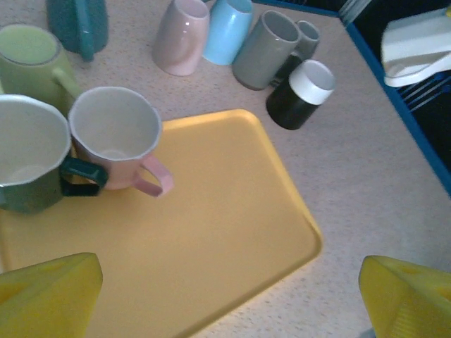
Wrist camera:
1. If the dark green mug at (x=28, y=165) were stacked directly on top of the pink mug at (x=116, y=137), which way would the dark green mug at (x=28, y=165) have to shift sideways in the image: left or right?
Right.
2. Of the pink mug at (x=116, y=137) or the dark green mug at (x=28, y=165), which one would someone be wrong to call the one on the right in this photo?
The dark green mug.
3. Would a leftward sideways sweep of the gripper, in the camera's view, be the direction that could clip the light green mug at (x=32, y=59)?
Yes.
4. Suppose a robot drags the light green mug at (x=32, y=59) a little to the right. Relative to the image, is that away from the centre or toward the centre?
Toward the centre.
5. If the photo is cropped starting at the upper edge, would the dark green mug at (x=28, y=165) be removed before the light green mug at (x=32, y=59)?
No.
